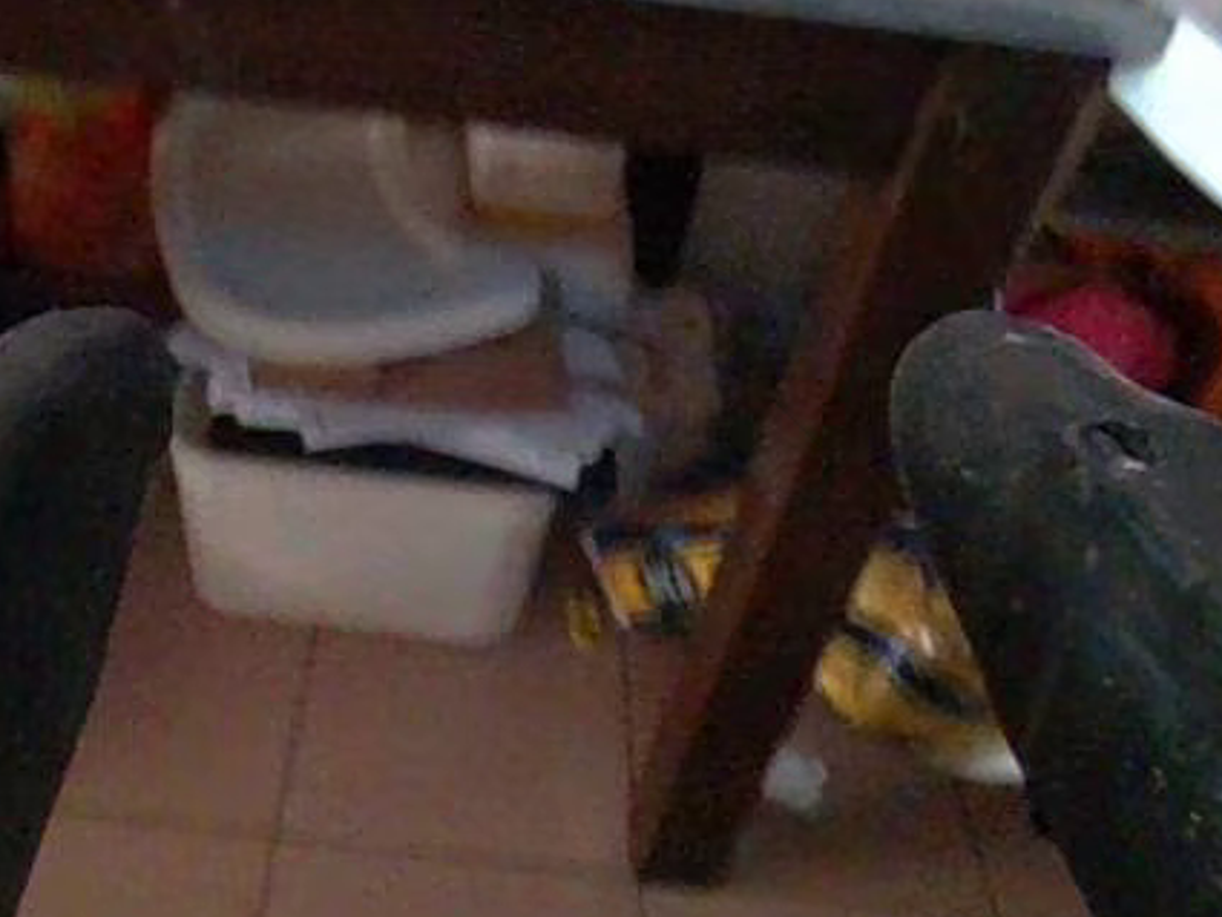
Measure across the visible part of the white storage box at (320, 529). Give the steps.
Physical size ≈ 29.7 cm
Edges: (177, 484), (525, 594)
Apparent size = √((525 − 177)² + (594 − 484)²) = 365 px
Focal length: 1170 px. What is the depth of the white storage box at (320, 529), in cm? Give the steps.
Distance from the camera = focal length × physical size ÷ apparent size = 1170 × 29.7 ÷ 365 = 95.2 cm
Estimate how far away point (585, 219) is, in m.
1.02
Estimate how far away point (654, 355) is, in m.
0.98
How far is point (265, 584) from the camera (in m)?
0.97
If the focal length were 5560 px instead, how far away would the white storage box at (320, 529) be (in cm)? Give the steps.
Distance from the camera = focal length × physical size ÷ apparent size = 5560 × 29.7 ÷ 365 = 452.4 cm
